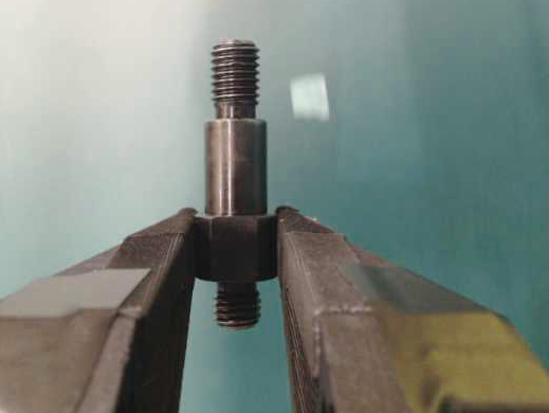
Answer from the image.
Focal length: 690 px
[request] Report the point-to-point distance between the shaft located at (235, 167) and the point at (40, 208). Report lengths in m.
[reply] 0.104 m
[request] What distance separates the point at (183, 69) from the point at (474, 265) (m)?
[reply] 0.116 m
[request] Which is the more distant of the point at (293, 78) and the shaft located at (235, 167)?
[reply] The point at (293, 78)
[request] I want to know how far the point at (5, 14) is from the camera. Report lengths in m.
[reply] 0.249 m
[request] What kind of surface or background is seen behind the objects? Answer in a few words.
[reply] A plain, smooth teal surface
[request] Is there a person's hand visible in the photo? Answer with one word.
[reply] No
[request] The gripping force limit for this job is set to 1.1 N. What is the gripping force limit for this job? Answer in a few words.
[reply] 1.1 N
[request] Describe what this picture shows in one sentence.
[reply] Two gripper jaws hold a dark metal part with threaded ends in front of a teal background.
